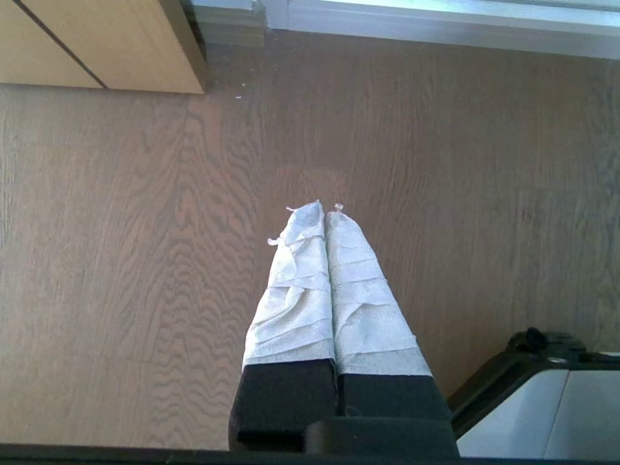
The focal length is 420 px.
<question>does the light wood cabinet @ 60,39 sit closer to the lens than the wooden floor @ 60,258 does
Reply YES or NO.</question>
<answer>YES</answer>
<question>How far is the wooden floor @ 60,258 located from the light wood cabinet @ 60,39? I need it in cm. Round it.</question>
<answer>33 centimeters</answer>
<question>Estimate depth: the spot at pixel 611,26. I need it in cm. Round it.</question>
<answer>66 centimeters</answer>
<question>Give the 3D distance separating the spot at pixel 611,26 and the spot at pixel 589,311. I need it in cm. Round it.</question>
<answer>43 centimeters</answer>
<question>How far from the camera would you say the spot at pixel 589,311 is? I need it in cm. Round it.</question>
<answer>69 centimeters</answer>
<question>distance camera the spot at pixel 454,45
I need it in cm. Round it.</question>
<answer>72 centimeters</answer>
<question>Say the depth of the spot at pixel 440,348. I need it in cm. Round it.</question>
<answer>67 centimeters</answer>
